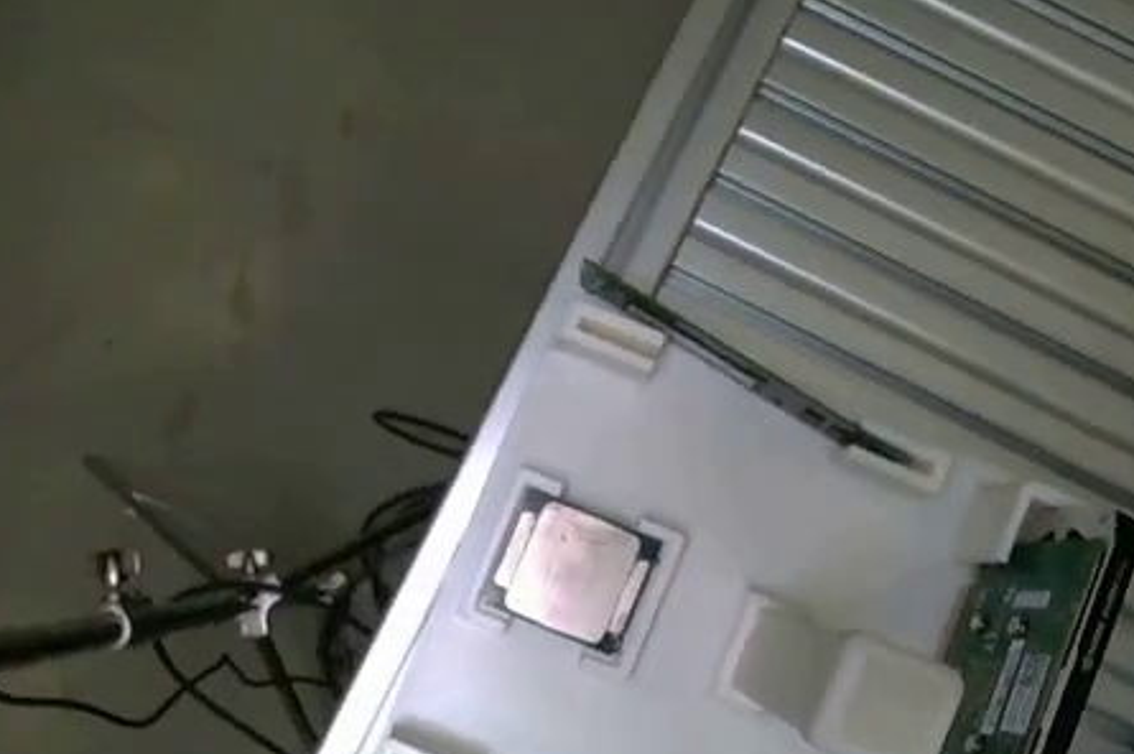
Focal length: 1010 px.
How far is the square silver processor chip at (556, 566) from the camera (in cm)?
36.3
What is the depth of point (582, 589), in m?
0.356
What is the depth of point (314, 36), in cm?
128.2
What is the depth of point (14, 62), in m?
1.284
